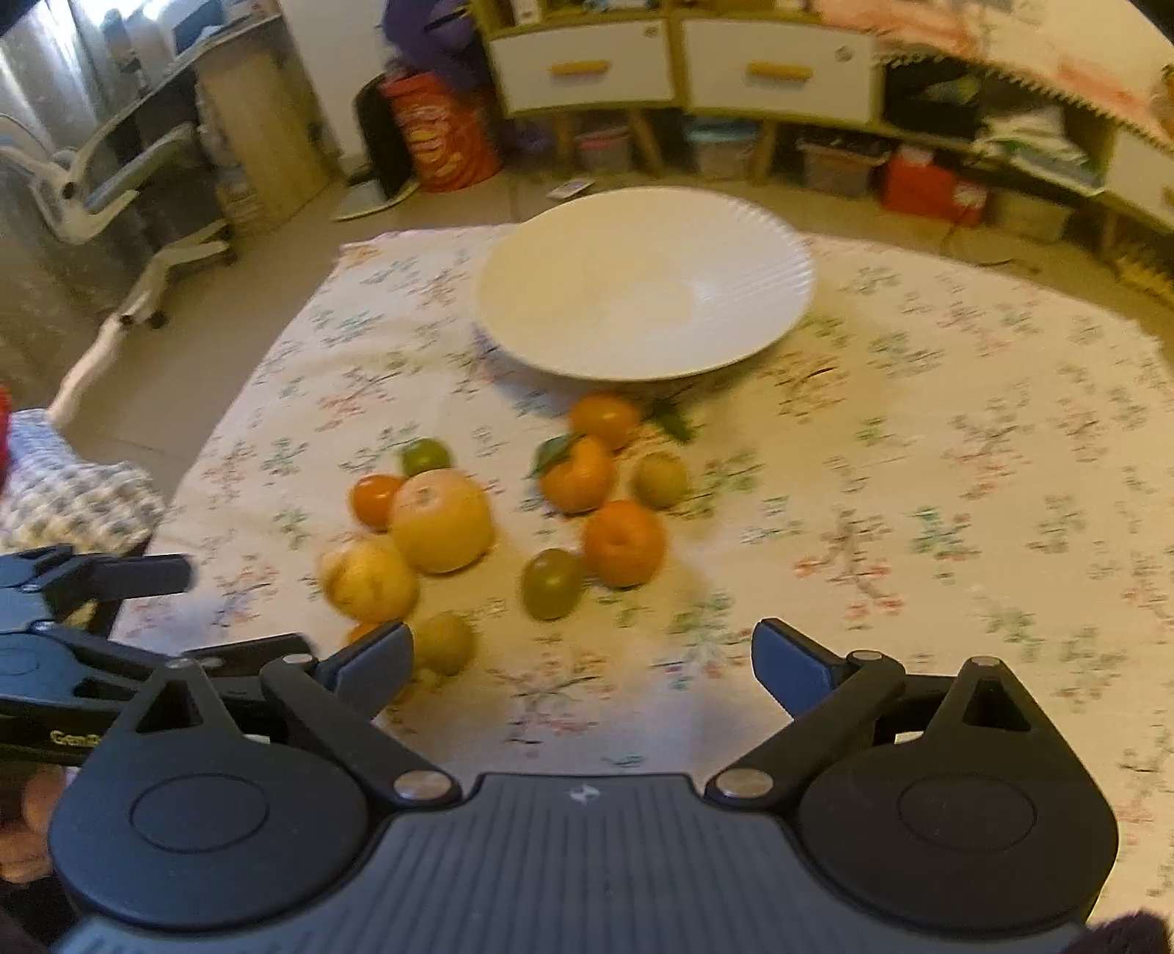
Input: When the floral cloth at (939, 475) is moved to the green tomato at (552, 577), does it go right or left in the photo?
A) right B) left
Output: B) left
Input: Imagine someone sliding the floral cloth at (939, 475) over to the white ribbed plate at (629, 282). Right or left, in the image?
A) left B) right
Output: A) left
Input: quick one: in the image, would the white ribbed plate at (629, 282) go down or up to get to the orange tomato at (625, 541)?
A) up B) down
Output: B) down
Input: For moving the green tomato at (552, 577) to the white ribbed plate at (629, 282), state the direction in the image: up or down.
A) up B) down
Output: A) up
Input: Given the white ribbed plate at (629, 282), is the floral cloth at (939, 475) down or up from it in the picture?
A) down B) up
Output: A) down
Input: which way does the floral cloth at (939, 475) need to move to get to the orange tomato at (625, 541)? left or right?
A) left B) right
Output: A) left
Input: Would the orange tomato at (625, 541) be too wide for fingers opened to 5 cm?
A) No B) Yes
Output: A) No
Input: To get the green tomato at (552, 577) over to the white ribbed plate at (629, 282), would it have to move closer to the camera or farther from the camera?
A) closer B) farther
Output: B) farther
